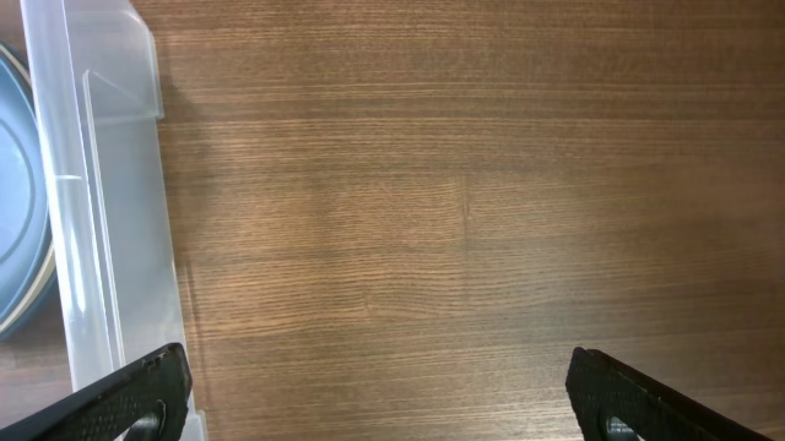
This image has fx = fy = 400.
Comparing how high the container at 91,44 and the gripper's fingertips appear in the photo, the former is higher.
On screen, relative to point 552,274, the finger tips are lower.
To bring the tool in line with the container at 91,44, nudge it left.
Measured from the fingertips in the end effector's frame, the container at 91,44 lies 5.0 inches left, 2.7 inches up and 4.3 inches forward.
